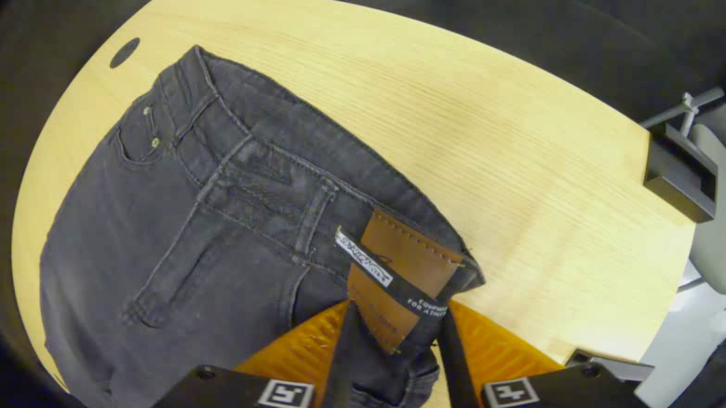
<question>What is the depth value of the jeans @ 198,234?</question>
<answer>15.7 cm</answer>
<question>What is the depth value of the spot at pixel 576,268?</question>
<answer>12.6 cm</answer>
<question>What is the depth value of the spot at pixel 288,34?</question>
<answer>17.3 cm</answer>
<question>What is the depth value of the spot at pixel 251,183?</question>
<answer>15.4 cm</answer>
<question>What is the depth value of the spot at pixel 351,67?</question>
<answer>16.2 cm</answer>
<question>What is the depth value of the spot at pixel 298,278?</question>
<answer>14.5 cm</answer>
